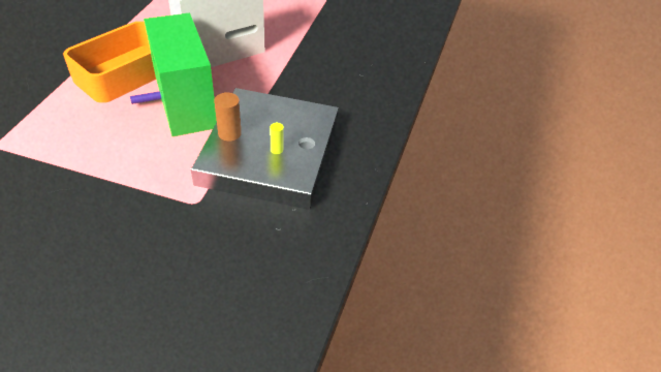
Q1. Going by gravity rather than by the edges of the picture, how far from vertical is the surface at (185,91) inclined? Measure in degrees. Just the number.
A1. 0

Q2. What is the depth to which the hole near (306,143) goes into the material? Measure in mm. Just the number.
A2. 6

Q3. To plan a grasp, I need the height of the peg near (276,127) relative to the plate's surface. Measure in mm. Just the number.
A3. 32

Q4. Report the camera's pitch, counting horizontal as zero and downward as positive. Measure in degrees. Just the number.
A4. 48

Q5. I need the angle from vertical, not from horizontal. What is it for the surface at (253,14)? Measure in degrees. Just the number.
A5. 0

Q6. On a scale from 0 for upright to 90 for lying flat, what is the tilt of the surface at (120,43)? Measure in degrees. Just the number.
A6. 0

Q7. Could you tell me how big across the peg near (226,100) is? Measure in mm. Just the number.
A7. 25

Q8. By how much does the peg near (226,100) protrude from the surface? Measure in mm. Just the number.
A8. 45

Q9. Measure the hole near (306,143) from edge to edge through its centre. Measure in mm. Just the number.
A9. 18

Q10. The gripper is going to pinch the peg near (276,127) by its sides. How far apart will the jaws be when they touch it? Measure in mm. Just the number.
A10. 13

